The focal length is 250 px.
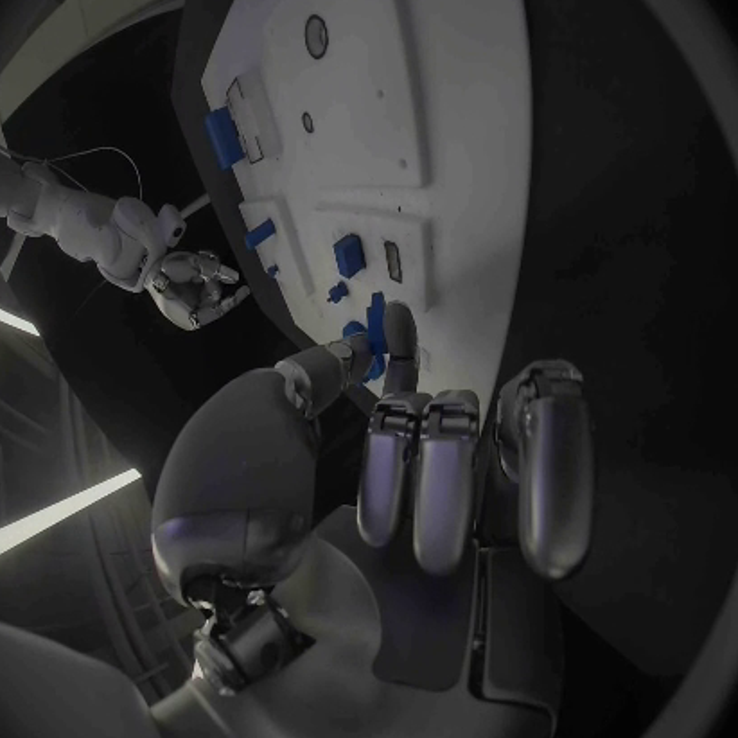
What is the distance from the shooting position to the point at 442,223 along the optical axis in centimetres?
12.3

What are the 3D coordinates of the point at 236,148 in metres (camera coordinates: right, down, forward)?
(-0.154, -0.212, 0.219)

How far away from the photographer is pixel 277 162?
0.669 ft

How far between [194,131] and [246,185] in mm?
266

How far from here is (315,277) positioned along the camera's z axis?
287 millimetres

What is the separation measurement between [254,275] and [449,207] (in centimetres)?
55.7

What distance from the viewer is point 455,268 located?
5.29 inches

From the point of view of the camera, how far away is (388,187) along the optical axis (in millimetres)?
135

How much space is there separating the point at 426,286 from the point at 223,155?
269 mm

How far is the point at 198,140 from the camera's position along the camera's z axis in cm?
34.7

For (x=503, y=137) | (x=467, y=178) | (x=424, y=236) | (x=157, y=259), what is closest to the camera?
(x=503, y=137)

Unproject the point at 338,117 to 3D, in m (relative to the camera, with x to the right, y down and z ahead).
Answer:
(-0.016, -0.121, 0.117)

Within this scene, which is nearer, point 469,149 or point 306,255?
point 469,149

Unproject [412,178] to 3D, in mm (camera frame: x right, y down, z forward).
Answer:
(23, -78, 111)

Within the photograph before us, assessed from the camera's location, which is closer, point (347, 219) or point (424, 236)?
point (424, 236)

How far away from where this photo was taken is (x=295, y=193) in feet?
0.70

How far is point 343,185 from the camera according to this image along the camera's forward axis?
0.15 metres

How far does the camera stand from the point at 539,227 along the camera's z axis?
0.09 meters

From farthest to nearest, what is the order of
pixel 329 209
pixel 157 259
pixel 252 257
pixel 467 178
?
pixel 252 257
pixel 157 259
pixel 329 209
pixel 467 178

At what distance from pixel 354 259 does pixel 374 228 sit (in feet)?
0.09

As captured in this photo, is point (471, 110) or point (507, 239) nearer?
point (471, 110)

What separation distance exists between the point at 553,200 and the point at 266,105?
0.23m

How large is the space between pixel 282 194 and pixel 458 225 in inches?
8.03
